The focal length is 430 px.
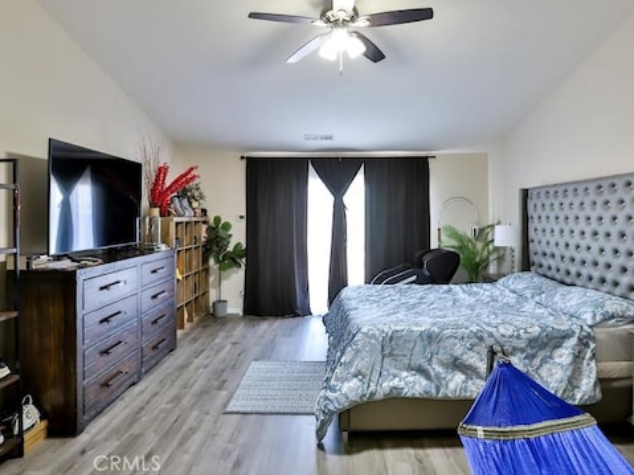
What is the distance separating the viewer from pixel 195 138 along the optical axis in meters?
5.55

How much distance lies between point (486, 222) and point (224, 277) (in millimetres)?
3738

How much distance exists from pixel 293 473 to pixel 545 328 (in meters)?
1.68

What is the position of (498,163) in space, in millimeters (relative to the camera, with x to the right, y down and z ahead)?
(2381, -971, 5465)

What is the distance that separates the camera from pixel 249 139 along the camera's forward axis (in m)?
5.50

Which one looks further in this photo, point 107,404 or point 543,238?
point 543,238

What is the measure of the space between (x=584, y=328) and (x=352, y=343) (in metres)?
1.42

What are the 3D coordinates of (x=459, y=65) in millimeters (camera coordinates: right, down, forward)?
(1254, -1504, 3674)

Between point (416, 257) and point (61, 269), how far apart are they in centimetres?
405

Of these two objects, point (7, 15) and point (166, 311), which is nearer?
point (7, 15)

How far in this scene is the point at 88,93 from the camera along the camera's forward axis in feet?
12.3

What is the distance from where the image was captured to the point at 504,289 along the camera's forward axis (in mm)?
3796

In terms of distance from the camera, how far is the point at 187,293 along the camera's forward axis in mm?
5375

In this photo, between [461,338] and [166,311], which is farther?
[166,311]

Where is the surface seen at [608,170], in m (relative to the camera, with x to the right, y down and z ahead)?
(2.27, -0.53, 3.19)

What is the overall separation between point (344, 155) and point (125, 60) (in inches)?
117

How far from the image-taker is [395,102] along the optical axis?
4.39 meters

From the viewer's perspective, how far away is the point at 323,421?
248 cm

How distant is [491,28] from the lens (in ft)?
10.4

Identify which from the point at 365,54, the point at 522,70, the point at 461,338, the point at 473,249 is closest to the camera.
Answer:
the point at 461,338

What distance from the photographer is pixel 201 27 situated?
131 inches

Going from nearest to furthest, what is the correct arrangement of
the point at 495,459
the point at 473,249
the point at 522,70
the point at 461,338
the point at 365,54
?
the point at 495,459
the point at 461,338
the point at 365,54
the point at 522,70
the point at 473,249

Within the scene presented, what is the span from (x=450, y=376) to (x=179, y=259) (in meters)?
3.64
